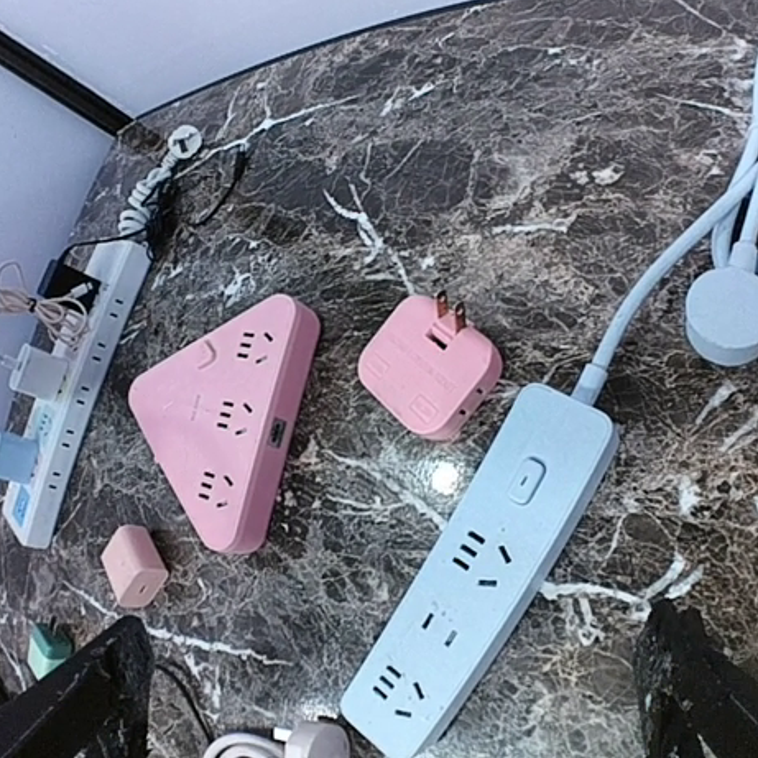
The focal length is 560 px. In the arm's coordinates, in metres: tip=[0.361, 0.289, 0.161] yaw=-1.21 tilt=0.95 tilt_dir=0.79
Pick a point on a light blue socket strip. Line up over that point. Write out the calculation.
Light blue socket strip: at (482, 582)
Where the gripper would land: (575, 608)
Error right in the picture ≈ -0.031 m
Error up in the picture ≈ 0.014 m
Picture right, in the arm's axes = (cos(yaw), sin(yaw)) = (cos(-1.21), sin(-1.21)) = (0.353, -0.936)
Picture up, in the arm's axes = (-sin(yaw), cos(yaw)) = (0.936, 0.353)
Move = error right × picture right + error up × picture up = -0.031 × (0.353, -0.936) + 0.014 × (0.936, 0.353) = (0.002, 0.034) m
Target = tip + move = (0.361, 0.289) + (0.002, 0.034) = (0.363, 0.323) m
Length of the move = √(0.002² + 0.034²) = 0.034 m
Already lined up (within 0.02 m)? 0.034 ≥ 0.02, so no
